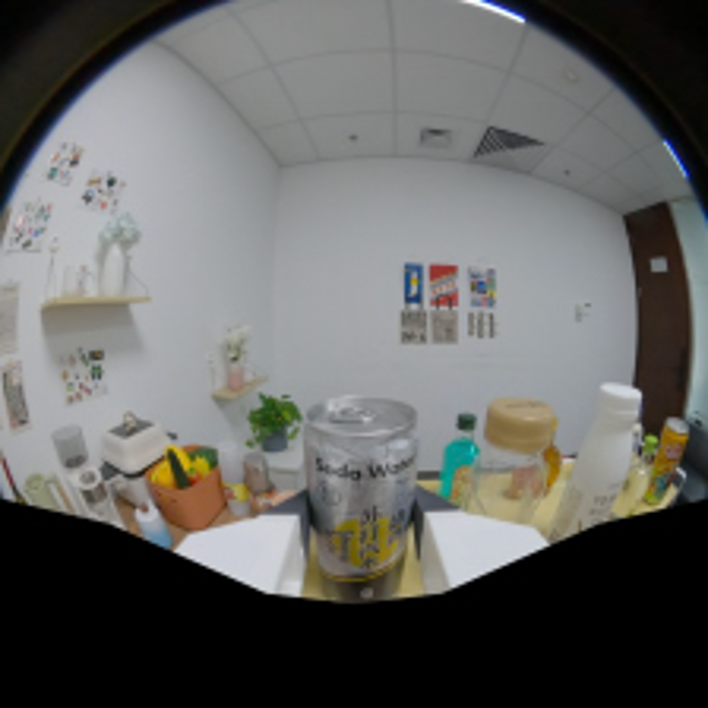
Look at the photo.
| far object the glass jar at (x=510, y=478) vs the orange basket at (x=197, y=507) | the orange basket |
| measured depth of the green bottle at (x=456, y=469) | 22 cm |
